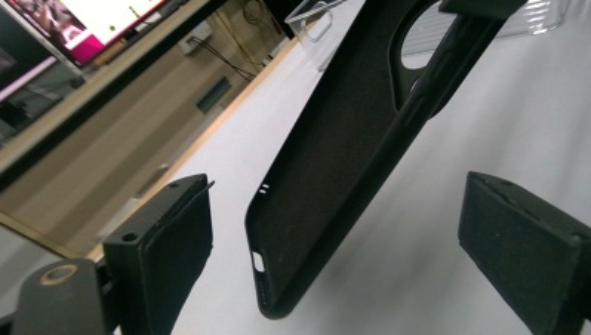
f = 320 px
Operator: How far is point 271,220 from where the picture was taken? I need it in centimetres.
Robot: approximately 17.4 centimetres
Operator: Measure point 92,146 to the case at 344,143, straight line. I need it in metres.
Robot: approximately 1.389 metres
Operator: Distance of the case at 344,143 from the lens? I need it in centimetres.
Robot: approximately 14.2 centimetres
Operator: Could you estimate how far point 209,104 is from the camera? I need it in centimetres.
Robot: approximately 156.1 centimetres
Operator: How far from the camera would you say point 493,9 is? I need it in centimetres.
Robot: approximately 8.7 centimetres
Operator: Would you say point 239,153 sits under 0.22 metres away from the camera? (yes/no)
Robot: no
